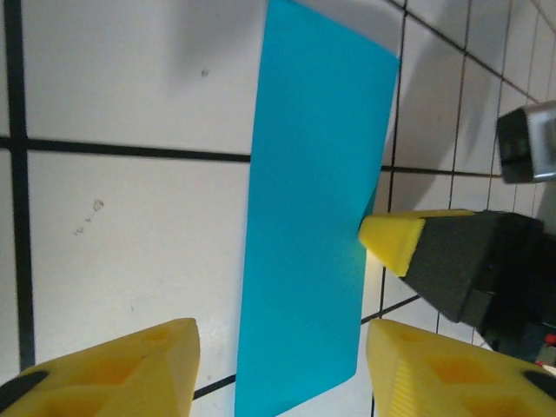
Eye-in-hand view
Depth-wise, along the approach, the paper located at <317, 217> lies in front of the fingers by 93 mm.
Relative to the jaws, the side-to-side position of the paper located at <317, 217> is 20 mm right.
